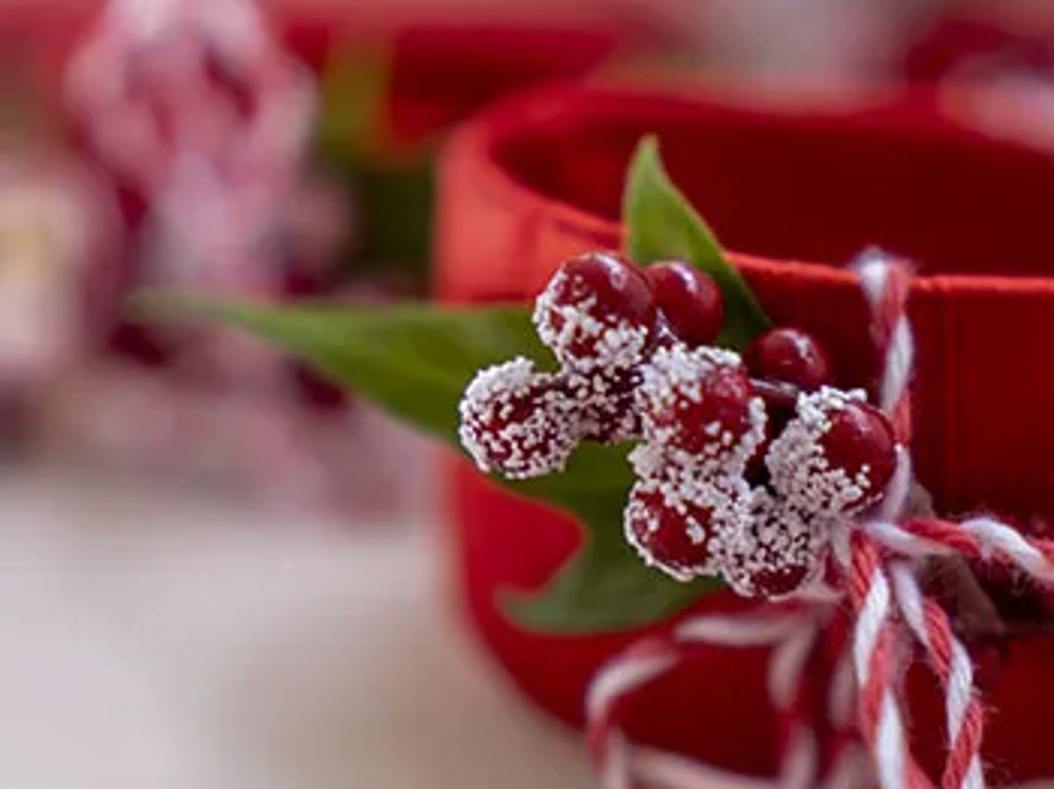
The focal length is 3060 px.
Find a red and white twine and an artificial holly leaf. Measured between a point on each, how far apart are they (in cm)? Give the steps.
Red and white twine: pixel (877, 751), depth ≈ 16.1 cm
Artificial holly leaf: pixel (504, 332), depth ≈ 17.4 cm
Offset across the image ≈ 3.1 cm
Depth offset = 17.4 − 16.1 = 1.3 cm
Distance = √(offset across the image² + depth offset²) = √(3.1² + 1.3²) = 3.4 cm
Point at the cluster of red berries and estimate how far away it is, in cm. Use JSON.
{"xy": [688, 423], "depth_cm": 15.9}
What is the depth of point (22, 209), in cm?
24.2
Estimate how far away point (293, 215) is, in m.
0.23
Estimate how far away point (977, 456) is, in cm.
17.4
